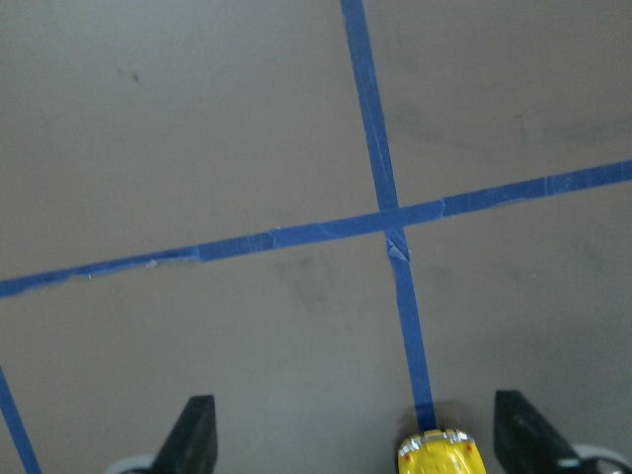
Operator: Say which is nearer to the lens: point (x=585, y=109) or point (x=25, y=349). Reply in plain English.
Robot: Going with point (x=585, y=109).
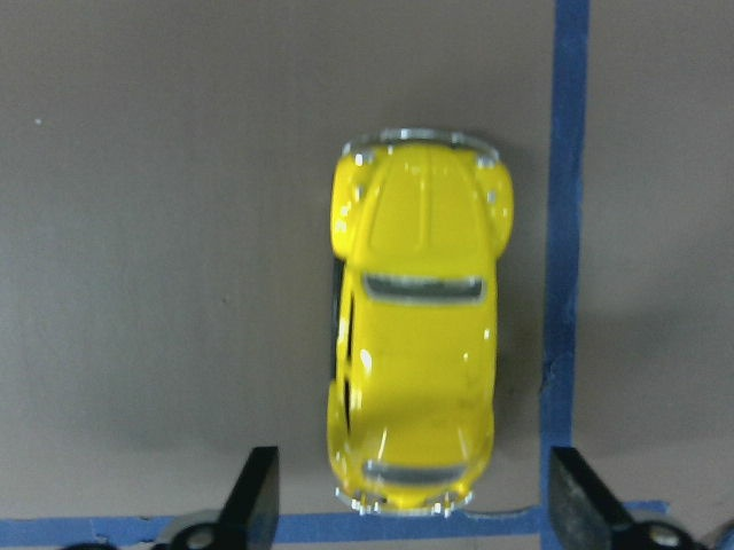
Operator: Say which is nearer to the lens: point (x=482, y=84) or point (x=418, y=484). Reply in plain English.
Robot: Going with point (x=418, y=484).
